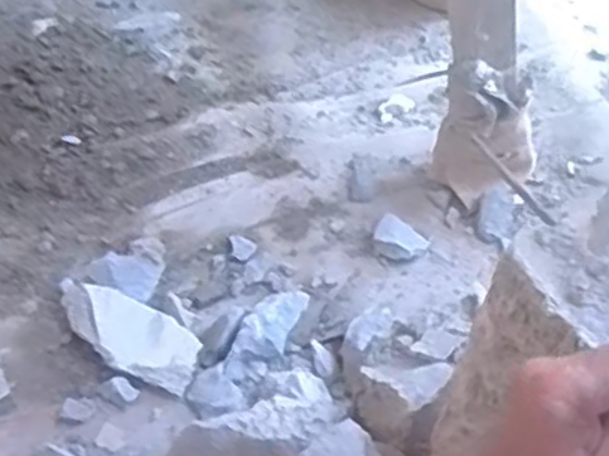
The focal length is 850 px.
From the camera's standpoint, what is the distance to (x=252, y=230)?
1.16 meters

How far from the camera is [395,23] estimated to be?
58.76 inches

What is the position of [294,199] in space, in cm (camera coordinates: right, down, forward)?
(-1.4, -3.9, 118.9)

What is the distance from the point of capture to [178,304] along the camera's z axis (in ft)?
3.50

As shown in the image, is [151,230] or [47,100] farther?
[47,100]

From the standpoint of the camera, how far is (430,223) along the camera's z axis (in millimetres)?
1184

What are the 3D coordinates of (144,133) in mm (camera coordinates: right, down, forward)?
(-236, -139, 1275)

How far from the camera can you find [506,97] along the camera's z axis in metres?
1.08

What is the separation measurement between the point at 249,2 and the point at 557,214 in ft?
2.18

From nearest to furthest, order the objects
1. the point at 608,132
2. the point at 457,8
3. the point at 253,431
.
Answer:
the point at 253,431, the point at 457,8, the point at 608,132

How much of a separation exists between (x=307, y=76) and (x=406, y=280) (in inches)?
17.24

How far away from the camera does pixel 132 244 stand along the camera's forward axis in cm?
114.0

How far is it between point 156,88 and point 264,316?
48.6 centimetres

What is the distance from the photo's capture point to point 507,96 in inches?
42.66

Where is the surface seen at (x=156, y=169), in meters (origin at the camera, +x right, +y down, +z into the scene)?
(-0.209, -0.083, 1.222)

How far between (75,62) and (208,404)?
0.67m

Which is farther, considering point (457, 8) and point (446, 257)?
point (446, 257)

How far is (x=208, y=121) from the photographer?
4.179 feet

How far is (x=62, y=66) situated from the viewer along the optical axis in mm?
1373

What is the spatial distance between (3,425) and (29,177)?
402 mm

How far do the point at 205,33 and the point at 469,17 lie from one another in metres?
0.56

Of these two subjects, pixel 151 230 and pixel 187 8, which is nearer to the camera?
pixel 151 230

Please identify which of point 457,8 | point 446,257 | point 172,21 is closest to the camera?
point 457,8
